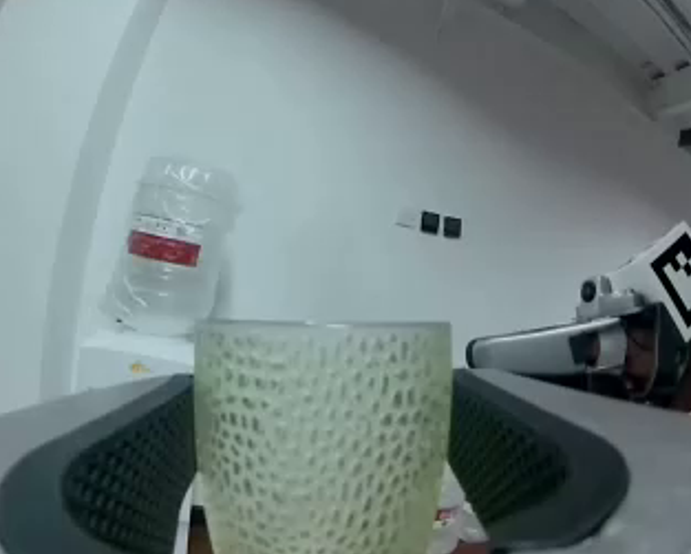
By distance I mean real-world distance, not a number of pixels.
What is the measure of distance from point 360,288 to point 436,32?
136.7 cm

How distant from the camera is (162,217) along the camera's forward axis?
2.315ft

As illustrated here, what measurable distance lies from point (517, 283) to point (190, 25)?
1.967m

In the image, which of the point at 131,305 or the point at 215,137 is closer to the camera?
the point at 131,305

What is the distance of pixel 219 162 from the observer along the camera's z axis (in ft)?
3.684

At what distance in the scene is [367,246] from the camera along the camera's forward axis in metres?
1.374

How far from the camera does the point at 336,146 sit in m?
1.292

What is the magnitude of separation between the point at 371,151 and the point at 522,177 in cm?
91.3

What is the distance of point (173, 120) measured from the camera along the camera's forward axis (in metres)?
1.033

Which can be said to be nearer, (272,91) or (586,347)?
(586,347)

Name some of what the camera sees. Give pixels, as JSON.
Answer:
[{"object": "cup", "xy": [321, 484]}]

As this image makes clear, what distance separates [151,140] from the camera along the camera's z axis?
1011mm

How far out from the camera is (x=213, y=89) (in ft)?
3.538

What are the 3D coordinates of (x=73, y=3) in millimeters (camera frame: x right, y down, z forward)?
(-881, -858, 640)

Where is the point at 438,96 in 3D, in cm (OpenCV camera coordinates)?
(47.2, -86.8, 145.4)

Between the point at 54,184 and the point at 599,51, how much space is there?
10.863 feet

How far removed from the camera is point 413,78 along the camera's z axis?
1399mm

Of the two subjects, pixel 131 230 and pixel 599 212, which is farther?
pixel 599 212
